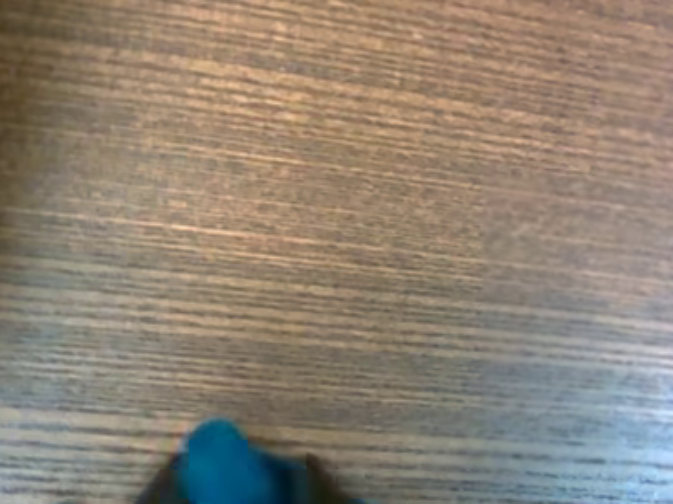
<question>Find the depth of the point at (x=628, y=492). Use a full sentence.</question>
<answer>By my estimate, the point at (x=628, y=492) is 4.8in from the camera.</answer>
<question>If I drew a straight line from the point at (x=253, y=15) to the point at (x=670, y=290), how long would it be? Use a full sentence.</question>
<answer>Going straight from the point at (x=253, y=15) to the point at (x=670, y=290) covers 4.1in.</answer>
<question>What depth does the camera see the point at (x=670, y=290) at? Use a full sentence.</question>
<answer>The estimated depth of the point at (x=670, y=290) from the camera is 5.3in.</answer>
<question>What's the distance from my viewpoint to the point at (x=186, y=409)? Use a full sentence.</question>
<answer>By my estimate, the point at (x=186, y=409) is 4.0in from the camera.</answer>
